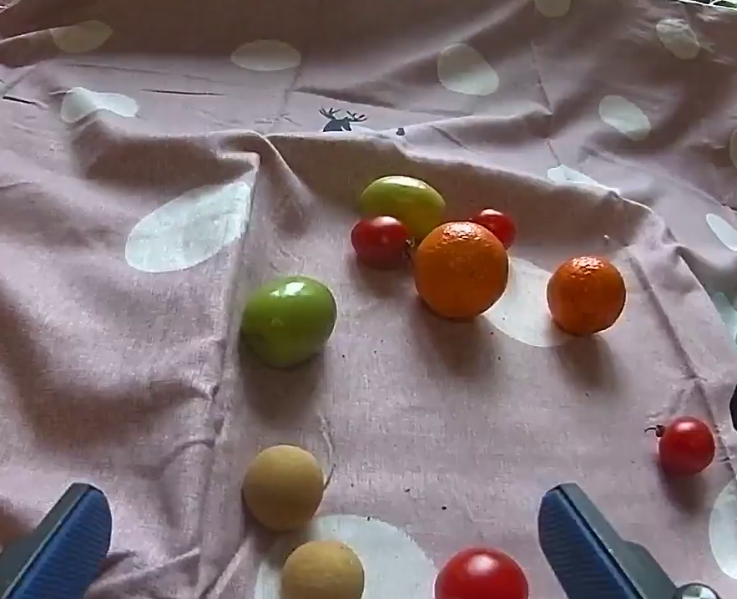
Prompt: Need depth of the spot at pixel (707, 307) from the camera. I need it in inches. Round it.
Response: 10 inches.

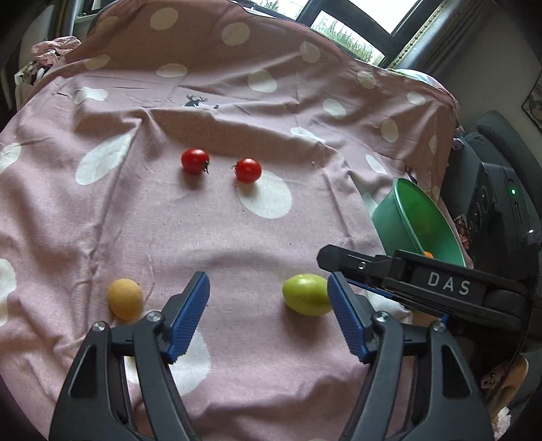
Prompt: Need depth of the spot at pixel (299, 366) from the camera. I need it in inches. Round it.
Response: 5 inches.

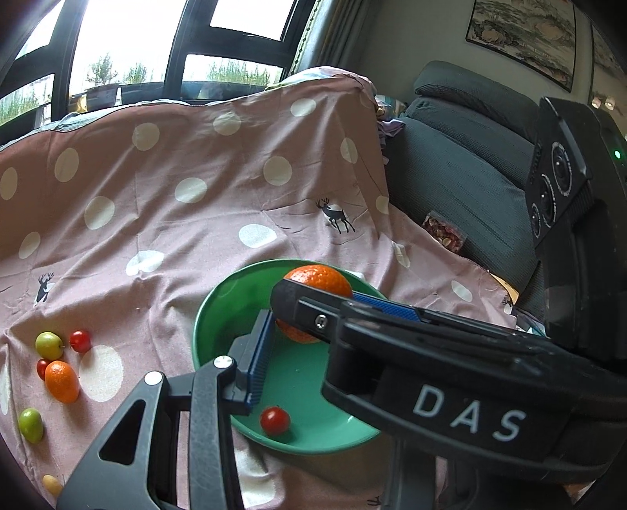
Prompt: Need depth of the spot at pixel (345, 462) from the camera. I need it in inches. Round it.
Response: 7 inches.

